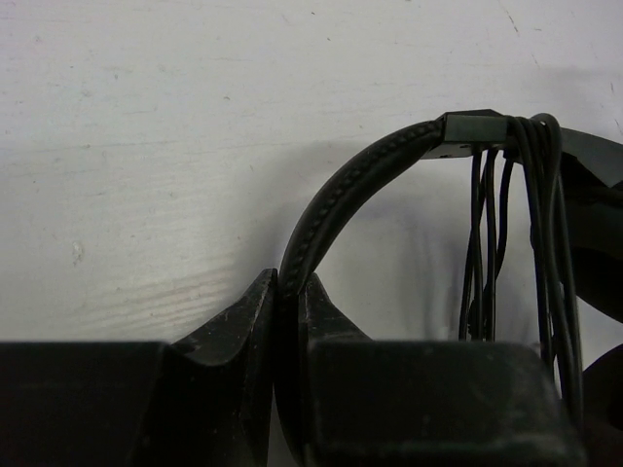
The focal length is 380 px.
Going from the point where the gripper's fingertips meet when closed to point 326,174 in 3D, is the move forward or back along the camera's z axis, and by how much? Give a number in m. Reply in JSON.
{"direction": "forward", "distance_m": 0.039}

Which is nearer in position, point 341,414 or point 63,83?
point 341,414

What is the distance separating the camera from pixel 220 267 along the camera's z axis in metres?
0.154

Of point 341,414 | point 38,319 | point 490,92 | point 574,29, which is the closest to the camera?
point 341,414

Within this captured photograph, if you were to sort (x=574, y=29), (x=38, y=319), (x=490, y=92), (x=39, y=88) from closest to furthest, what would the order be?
1. (x=38, y=319)
2. (x=39, y=88)
3. (x=490, y=92)
4. (x=574, y=29)

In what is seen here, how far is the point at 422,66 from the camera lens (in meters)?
0.244

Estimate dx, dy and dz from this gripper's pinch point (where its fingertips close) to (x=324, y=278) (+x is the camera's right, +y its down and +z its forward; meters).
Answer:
(0.015, 0.002, 0.022)

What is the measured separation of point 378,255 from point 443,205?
0.058m

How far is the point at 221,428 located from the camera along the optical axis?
6.1 centimetres

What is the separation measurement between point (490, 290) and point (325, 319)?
110 mm

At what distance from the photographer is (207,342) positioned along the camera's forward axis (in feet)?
0.256

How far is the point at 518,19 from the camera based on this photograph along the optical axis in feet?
1.029

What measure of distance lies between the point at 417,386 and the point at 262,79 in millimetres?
183

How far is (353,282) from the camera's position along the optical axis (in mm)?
178

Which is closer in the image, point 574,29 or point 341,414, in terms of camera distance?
point 341,414

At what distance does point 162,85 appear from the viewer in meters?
0.165

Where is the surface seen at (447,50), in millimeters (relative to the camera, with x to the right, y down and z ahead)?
(98, -129, 260)

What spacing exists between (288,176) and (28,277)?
108mm

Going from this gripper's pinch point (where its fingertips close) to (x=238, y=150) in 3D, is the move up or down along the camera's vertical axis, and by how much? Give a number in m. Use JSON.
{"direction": "up", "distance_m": 0.056}

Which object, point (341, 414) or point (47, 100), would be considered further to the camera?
point (47, 100)

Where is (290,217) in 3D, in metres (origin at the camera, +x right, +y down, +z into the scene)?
(-0.006, -0.009, 0.174)

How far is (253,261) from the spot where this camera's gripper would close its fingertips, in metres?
0.020

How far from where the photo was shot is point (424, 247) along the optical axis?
20.2 cm

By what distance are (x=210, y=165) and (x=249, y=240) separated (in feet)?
0.120

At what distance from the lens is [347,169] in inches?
5.02

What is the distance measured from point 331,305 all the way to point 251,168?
3.50 inches

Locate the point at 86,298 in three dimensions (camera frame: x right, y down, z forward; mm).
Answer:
(-76, 21, 131)
